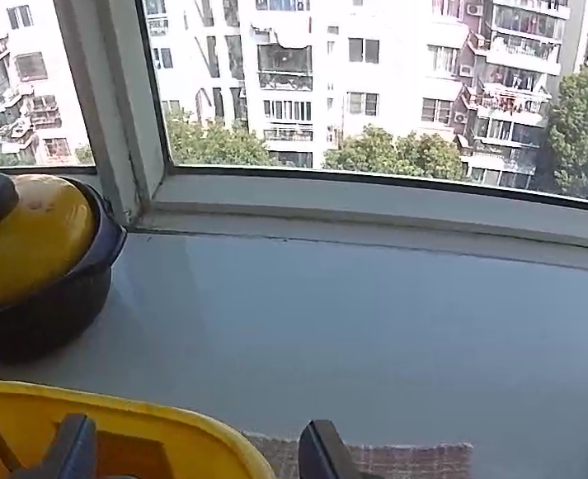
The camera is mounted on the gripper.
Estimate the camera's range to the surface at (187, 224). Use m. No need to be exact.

Approximately 0.47 meters.

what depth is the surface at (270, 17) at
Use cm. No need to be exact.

39 centimeters, roughly.

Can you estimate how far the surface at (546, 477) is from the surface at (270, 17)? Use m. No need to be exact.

About 0.40 meters.

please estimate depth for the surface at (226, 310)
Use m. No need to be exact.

It's 0.39 meters away.

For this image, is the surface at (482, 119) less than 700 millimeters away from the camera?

Yes.

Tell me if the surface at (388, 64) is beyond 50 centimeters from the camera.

No.

